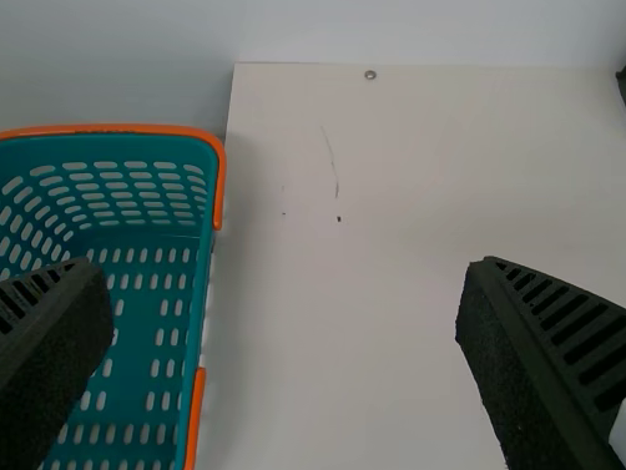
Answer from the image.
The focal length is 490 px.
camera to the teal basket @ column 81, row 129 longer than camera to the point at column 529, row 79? No.
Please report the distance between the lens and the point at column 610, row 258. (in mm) 484 millimeters.
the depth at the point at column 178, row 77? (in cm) 63.0 centimeters.
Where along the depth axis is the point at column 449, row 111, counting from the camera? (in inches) 22.5 inches.
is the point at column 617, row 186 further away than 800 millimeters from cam No.
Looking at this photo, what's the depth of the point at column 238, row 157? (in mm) 540 millimeters.
